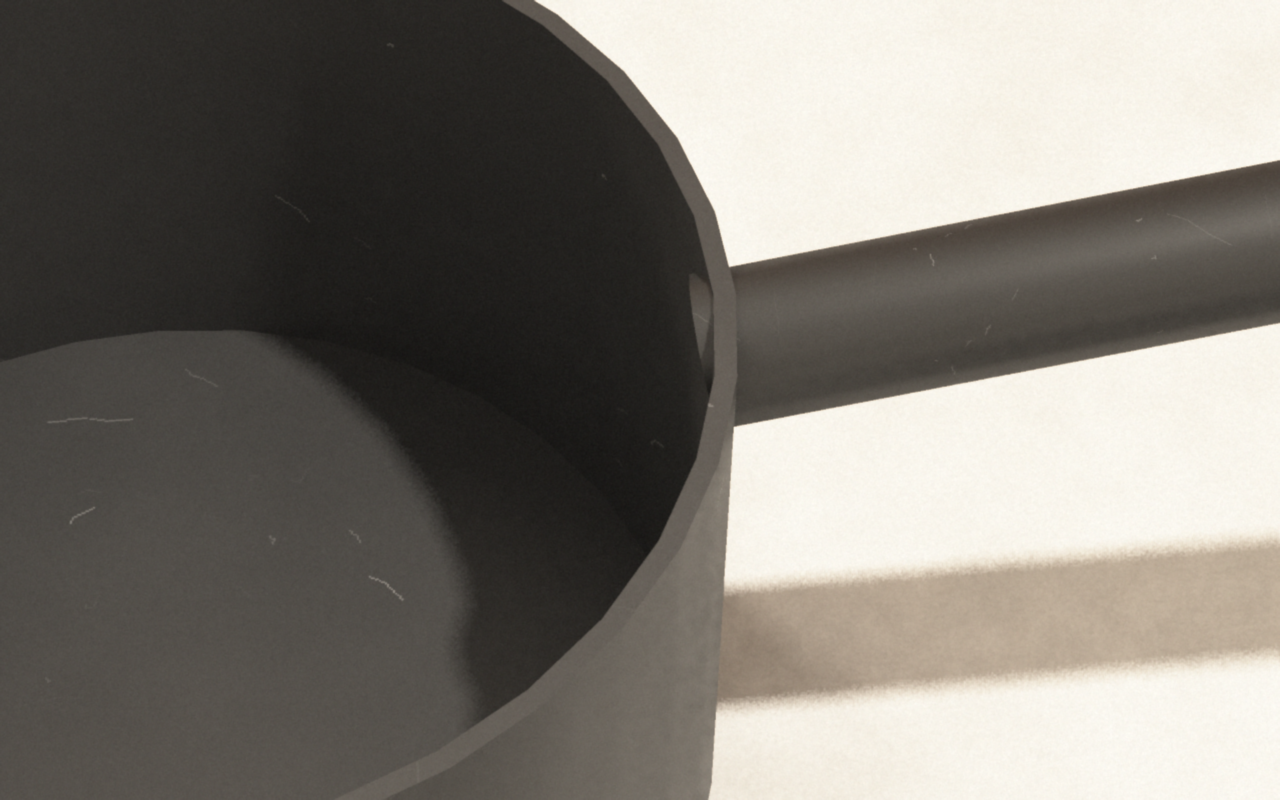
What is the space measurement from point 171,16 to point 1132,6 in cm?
18.9

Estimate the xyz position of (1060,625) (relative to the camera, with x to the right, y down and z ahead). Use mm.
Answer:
(65, 35, 624)

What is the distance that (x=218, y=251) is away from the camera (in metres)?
0.644

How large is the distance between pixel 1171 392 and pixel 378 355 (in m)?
0.128

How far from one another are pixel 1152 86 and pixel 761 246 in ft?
0.254

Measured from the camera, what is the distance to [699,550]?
1.731 feet

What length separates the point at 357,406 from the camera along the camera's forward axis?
64.8cm

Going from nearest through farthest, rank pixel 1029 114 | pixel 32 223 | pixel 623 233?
pixel 623 233
pixel 32 223
pixel 1029 114

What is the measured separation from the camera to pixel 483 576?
62.6 cm

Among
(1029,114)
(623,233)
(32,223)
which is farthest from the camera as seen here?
(1029,114)

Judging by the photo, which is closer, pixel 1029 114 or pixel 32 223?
pixel 32 223

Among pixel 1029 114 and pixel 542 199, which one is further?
pixel 1029 114

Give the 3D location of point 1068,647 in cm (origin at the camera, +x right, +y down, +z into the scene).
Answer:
(6.6, 3.8, 62.2)

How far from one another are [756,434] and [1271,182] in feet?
0.441

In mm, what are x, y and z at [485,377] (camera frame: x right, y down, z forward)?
(-25, -4, 644)

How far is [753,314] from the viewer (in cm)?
54.0

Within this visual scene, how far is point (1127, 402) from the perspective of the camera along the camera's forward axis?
65.3 centimetres

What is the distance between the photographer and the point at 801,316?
1.769ft

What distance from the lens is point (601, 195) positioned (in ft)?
1.923

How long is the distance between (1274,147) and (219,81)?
187 mm

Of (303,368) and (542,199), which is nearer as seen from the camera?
(542,199)

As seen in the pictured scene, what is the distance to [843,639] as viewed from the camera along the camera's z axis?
0.623 metres

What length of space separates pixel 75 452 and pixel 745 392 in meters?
0.144
